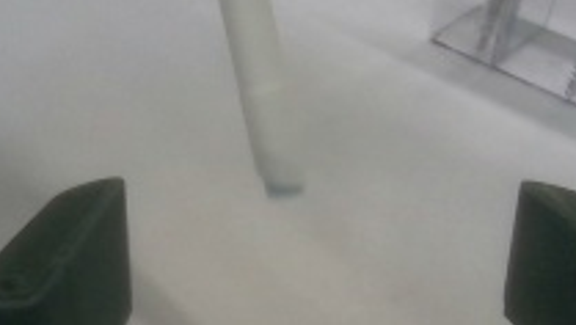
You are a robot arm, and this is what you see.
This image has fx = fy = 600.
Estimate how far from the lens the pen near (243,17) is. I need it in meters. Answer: Approx. 0.15 metres
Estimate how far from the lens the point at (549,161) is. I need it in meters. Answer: Approx. 0.27 metres
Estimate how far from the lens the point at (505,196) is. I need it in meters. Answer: Approx. 0.26 metres
